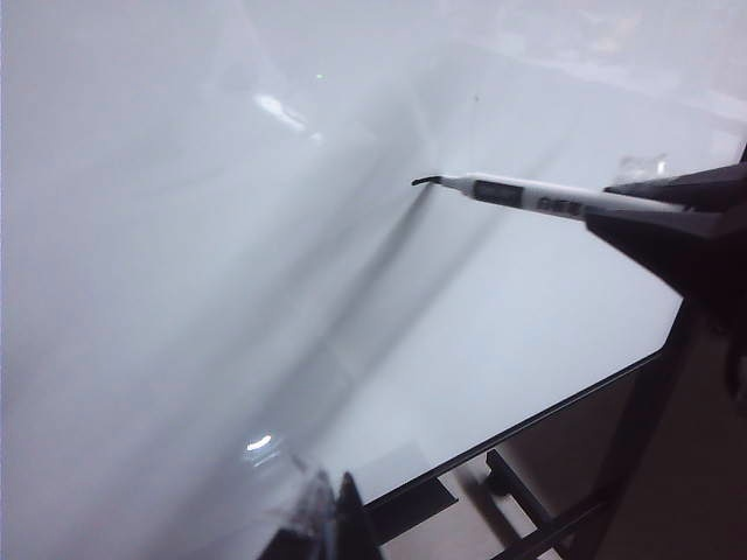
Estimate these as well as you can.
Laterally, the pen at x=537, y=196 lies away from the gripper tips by 0.08 m to the right.
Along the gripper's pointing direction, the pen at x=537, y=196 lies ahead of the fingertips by 0.18 m.
